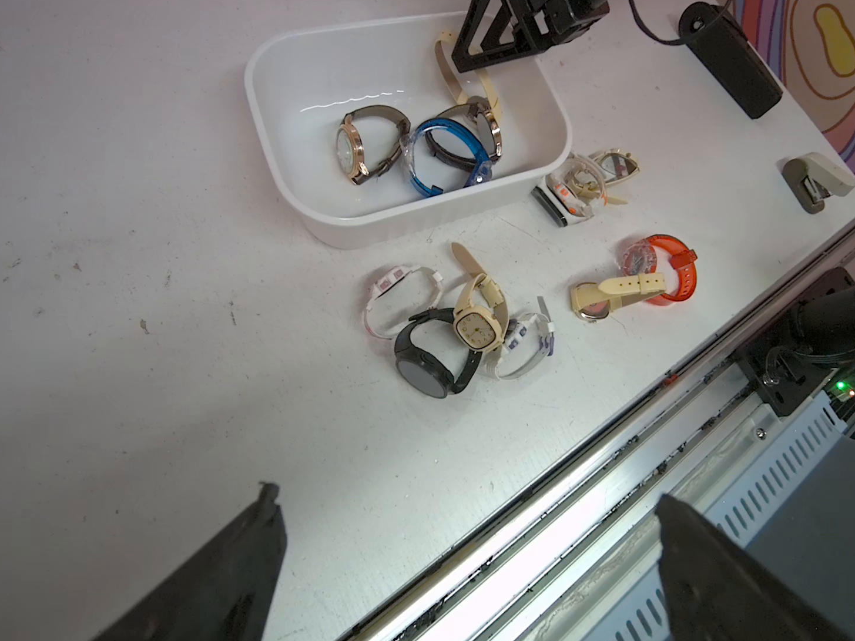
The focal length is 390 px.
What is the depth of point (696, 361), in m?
0.374
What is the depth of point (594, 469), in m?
0.321
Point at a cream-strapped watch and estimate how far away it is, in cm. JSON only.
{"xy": [598, 300], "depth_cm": 33.7}
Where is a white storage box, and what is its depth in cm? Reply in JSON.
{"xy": [324, 73], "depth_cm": 33.7}
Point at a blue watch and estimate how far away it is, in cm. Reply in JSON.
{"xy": [437, 124], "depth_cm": 35.5}
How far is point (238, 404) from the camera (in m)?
0.275
